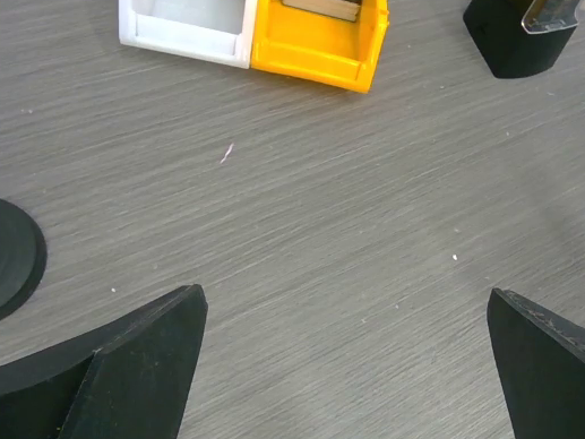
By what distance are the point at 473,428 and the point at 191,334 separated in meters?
0.346

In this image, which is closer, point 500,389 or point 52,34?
point 500,389

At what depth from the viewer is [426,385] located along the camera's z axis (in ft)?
1.332

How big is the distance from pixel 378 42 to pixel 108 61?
0.261m

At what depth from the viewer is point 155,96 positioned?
491 mm

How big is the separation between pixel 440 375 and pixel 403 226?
5.59 inches

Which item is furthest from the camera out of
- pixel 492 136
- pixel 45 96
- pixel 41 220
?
pixel 492 136

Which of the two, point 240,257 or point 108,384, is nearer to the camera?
point 108,384

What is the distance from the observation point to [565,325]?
0.333 ft

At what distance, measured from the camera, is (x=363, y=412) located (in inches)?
15.46

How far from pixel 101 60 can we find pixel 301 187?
229 mm

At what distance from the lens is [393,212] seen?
0.470 m

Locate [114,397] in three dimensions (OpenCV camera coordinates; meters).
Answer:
(-0.034, 0.034, 0.097)

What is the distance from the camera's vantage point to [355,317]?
424 millimetres

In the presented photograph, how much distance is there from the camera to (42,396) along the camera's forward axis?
0.250 feet

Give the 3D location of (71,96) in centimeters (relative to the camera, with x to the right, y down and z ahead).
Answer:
(-20.0, -11.2, 48.0)

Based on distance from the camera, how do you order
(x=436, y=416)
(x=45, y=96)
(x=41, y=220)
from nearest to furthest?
(x=436, y=416)
(x=41, y=220)
(x=45, y=96)

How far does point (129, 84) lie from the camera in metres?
0.493

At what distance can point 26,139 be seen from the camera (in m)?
0.458

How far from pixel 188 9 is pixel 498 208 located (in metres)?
0.381

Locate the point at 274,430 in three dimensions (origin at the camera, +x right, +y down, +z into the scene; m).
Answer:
(-0.013, 0.166, 0.381)

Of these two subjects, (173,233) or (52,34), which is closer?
(173,233)

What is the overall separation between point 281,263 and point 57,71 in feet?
0.910
